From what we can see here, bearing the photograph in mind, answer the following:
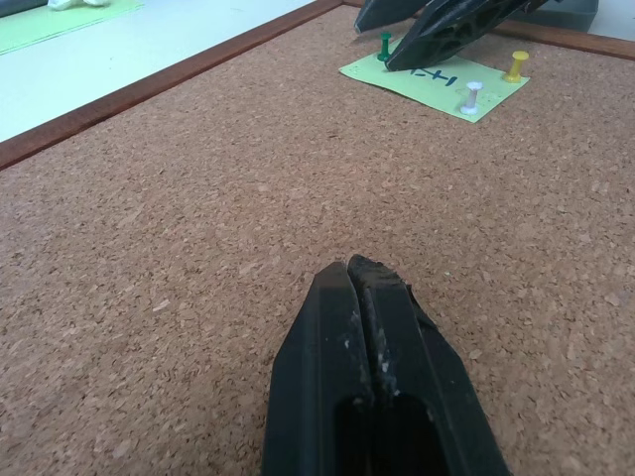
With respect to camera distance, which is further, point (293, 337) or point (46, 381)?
point (46, 381)

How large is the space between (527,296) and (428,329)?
0.146 feet

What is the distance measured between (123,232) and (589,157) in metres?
0.16

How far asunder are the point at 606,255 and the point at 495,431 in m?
0.06

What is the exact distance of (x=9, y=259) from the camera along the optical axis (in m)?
0.12

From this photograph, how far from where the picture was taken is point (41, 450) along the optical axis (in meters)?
0.08

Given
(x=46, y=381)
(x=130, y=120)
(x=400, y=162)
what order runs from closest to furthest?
(x=46, y=381)
(x=400, y=162)
(x=130, y=120)

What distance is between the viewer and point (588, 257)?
4.24 inches

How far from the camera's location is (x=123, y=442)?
83 millimetres

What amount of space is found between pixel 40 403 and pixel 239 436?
48 mm

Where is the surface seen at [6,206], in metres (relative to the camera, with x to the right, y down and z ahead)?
(-0.110, -0.012, 0.137)

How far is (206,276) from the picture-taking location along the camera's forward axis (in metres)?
0.11

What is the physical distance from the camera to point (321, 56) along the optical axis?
0.20 meters

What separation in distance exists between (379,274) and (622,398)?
5.8 cm

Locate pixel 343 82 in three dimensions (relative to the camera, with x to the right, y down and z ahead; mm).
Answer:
(12, -74, 183)

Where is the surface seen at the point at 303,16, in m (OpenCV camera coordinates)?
(-0.009, -0.141, 0.244)

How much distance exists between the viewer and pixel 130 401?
0.09 meters

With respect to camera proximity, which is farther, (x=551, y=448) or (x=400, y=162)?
(x=400, y=162)

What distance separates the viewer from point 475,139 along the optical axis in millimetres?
147

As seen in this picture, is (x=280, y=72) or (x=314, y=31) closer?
(x=280, y=72)

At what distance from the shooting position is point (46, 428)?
3.36 inches

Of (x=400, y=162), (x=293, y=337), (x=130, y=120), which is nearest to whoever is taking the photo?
(x=293, y=337)
